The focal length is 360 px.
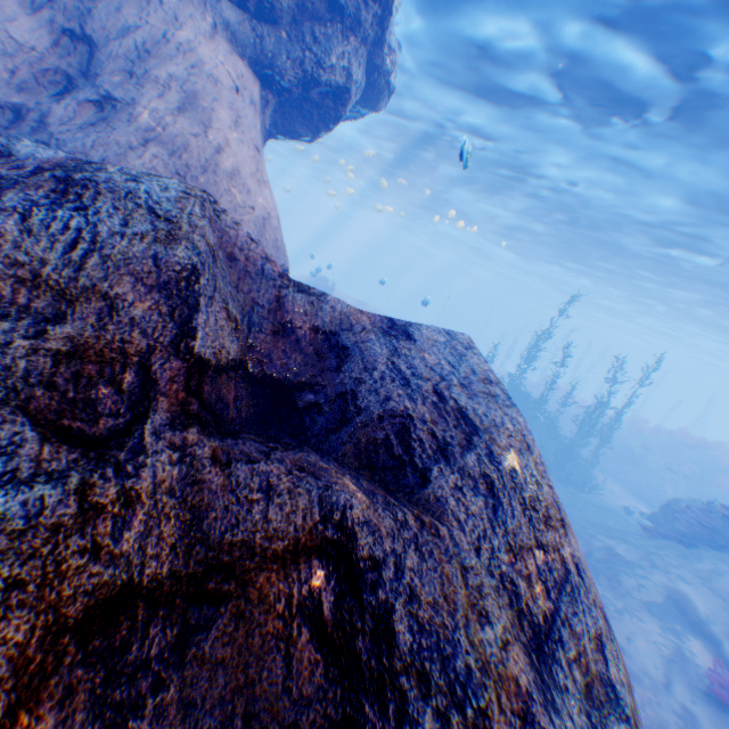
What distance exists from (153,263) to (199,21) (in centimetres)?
684

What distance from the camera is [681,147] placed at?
11.2 m

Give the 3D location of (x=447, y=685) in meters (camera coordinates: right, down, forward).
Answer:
(0.33, 1.30, 1.48)

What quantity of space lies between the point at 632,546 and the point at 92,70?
17883 millimetres

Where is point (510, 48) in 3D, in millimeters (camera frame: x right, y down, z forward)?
(4125, -8909, 10273)

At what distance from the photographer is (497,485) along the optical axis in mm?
2234

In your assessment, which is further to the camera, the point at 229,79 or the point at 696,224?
the point at 696,224

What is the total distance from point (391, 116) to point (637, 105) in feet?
36.3

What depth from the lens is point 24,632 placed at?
1.07 meters

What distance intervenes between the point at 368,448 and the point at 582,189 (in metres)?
19.5

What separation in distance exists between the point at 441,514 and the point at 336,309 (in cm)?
192

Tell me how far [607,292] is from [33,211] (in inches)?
1658

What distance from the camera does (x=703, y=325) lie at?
3156 cm

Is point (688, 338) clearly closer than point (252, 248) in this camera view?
No

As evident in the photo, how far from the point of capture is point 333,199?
54.2 metres

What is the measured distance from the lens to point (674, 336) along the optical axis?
42.6 metres

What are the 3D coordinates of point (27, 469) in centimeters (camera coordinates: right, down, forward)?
(-115, 36, 125)

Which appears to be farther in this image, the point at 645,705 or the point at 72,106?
the point at 645,705

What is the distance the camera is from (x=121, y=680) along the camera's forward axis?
1.24 m

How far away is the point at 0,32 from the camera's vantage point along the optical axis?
17.4ft

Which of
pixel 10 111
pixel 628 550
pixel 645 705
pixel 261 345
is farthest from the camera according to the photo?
pixel 628 550

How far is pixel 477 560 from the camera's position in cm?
186

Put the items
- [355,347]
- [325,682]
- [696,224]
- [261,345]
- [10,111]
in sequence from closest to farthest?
[325,682] → [261,345] → [355,347] → [10,111] → [696,224]
